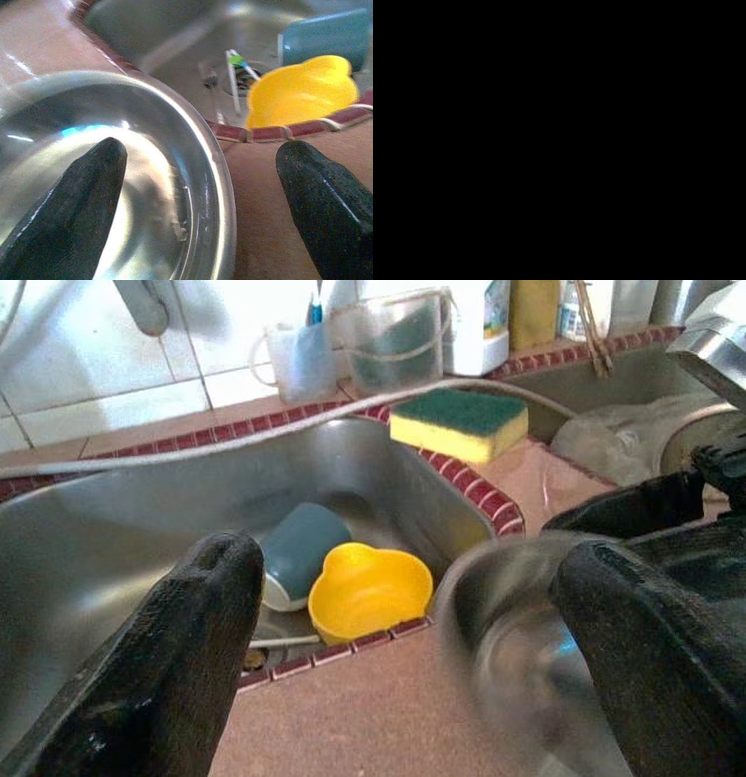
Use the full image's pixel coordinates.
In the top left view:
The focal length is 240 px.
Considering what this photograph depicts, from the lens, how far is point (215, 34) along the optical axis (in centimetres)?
48.5

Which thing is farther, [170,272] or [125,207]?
[125,207]

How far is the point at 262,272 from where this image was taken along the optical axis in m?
0.090

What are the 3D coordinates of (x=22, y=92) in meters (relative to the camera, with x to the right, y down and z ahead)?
(-0.095, -0.027, 0.133)

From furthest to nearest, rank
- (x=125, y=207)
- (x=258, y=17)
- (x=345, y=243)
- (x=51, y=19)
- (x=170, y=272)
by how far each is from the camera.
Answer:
(x=258, y=17) → (x=51, y=19) → (x=125, y=207) → (x=170, y=272) → (x=345, y=243)

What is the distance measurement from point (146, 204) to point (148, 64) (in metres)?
0.382

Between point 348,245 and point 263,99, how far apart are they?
0.247m

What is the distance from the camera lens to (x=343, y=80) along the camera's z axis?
25.2 cm

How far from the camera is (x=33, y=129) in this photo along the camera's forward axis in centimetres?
14.3

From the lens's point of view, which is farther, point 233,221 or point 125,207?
point 125,207

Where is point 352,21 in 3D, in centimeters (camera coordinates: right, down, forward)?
(19.4, -13.8, 27.6)

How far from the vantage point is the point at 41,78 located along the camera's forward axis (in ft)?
0.436

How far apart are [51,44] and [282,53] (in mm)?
306

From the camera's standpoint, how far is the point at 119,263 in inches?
4.32

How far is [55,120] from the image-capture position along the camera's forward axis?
0.471 ft

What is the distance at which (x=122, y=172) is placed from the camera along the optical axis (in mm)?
94

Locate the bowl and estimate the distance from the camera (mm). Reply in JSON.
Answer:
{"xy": [169, 192], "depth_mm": 116}

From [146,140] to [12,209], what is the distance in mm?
86
